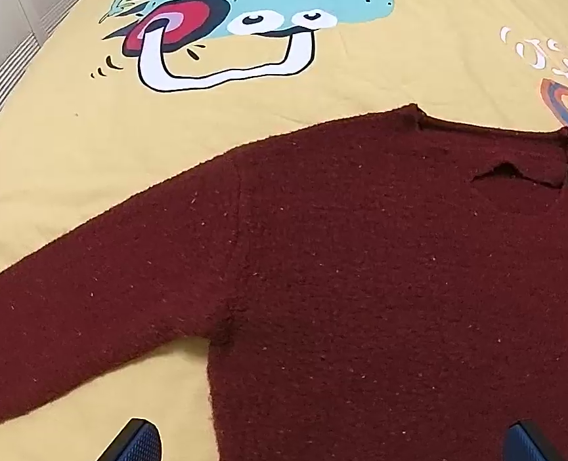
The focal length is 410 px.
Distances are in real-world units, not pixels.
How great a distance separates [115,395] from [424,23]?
0.608m

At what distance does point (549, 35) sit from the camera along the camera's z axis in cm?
51.8

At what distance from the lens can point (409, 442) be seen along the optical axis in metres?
0.222

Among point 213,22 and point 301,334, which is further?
point 213,22

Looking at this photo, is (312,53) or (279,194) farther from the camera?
(312,53)

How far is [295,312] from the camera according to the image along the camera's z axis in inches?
10.97

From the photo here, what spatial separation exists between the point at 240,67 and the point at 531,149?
353 millimetres

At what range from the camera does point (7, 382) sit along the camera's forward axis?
0.287m

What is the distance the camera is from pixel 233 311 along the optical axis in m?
0.277

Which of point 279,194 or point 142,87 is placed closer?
point 279,194

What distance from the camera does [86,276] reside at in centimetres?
32.5

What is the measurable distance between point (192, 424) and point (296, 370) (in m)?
0.083

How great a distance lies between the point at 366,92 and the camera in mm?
426

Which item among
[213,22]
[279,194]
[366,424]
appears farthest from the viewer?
[213,22]

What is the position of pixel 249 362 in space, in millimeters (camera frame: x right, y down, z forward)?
(-25, 89, 264)

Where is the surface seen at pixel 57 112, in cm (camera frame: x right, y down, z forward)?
(-34.2, -19.2, 52.8)

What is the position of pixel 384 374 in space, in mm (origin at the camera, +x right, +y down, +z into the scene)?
(66, 94, 249)

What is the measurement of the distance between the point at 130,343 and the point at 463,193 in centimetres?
29.3

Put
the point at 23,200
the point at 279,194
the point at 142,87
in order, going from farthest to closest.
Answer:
the point at 142,87
the point at 23,200
the point at 279,194

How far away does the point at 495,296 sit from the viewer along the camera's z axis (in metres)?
0.268

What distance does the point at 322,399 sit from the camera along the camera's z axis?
24.6cm

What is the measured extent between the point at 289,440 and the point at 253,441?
0.077ft

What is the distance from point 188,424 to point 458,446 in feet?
0.603
